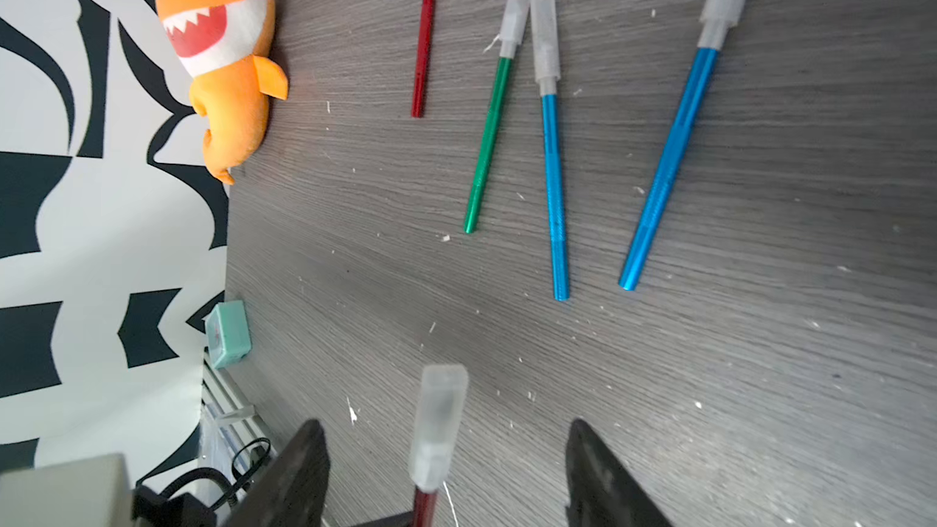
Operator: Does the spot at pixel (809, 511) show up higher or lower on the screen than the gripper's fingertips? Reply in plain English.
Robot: The spot at pixel (809, 511) is lower in the image.
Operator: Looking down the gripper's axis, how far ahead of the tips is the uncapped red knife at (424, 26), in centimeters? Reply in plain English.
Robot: The along-axis distance from the fingertips to the uncapped red knife at (424, 26) works out to 22.9cm.
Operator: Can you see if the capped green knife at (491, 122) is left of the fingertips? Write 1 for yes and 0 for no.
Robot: 0
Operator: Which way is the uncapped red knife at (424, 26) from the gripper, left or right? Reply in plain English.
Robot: Compared with the jaws, the uncapped red knife at (424, 26) is off to the left.
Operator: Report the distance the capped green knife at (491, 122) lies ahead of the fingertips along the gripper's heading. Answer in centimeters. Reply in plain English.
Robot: The approach-axis offset between the TCP and the capped green knife at (491, 122) is 16.3cm.
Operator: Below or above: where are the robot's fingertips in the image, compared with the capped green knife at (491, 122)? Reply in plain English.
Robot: In the image, the robot's fingertips are below the capped green knife at (491, 122).
